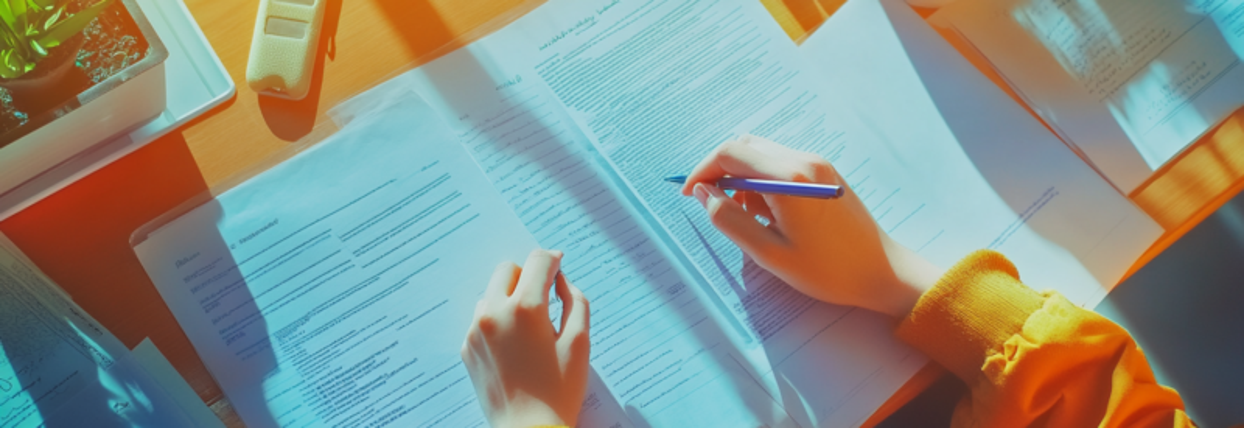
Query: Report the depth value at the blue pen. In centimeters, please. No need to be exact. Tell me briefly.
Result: Its depth is about 60 centimetres.
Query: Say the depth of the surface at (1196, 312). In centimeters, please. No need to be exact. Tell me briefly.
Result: About 81 centimetres from the camera.
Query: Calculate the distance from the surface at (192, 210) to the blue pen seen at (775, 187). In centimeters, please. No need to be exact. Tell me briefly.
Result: 44 centimetres or so.
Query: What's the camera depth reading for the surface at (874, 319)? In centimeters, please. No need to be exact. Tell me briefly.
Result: Roughly 64 centimetres.
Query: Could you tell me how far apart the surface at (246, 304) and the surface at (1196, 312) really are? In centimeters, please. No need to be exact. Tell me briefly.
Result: Somewhere around 87 centimetres.
